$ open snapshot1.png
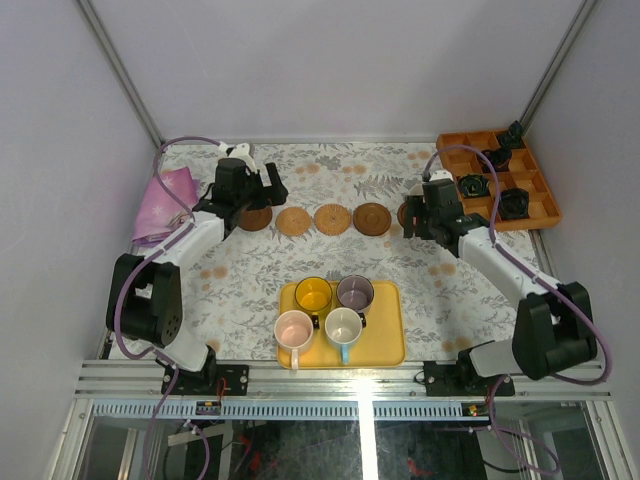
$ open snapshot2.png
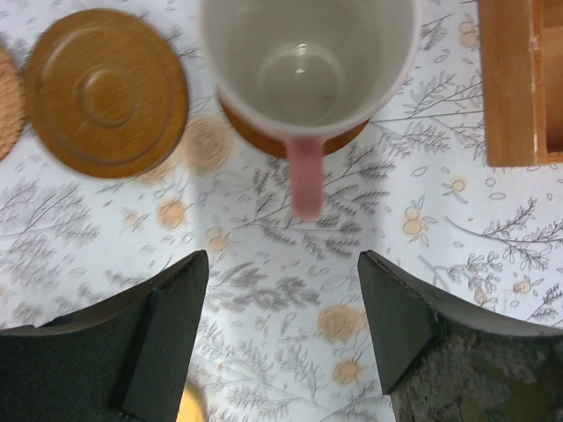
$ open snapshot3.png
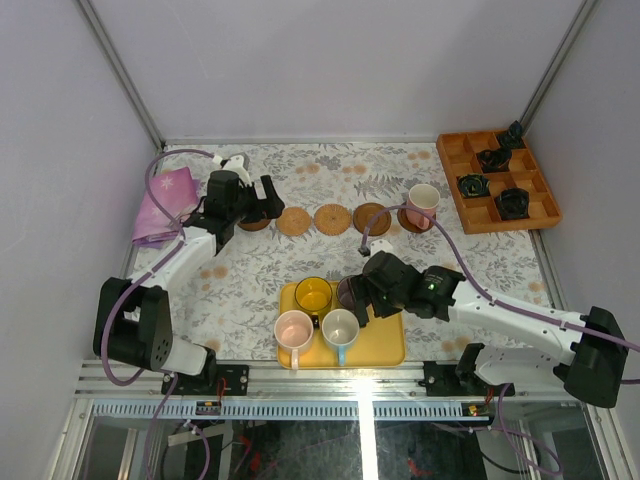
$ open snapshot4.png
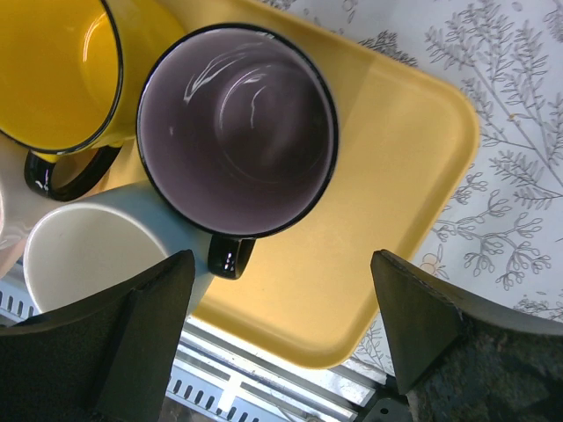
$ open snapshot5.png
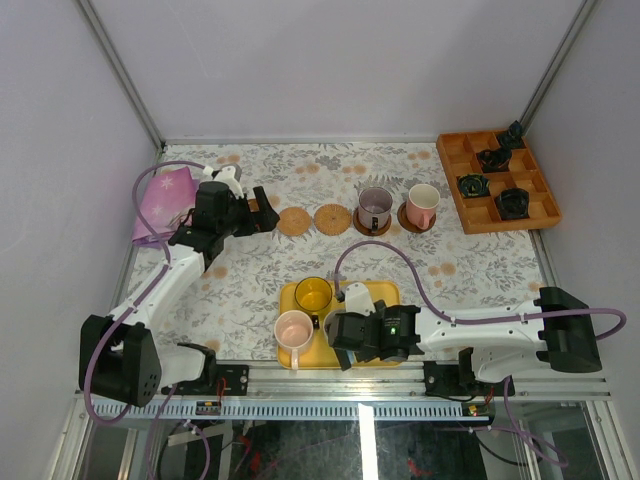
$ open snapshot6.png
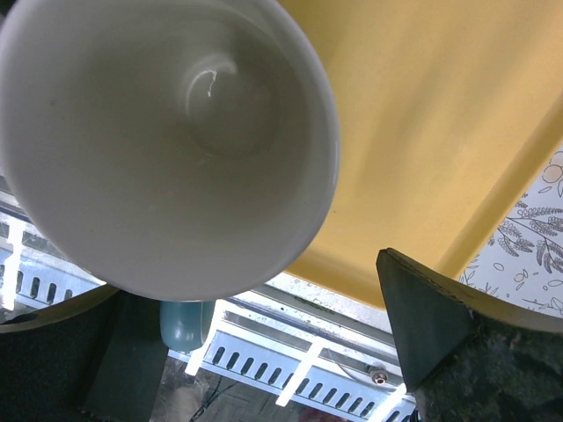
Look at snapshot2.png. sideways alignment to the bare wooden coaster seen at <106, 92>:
Left: 12 cm
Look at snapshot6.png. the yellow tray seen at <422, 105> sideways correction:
Right: 7 cm
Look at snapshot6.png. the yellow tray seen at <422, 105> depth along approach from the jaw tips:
7 cm
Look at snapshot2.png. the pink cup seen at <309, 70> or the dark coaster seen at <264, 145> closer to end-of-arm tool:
The dark coaster
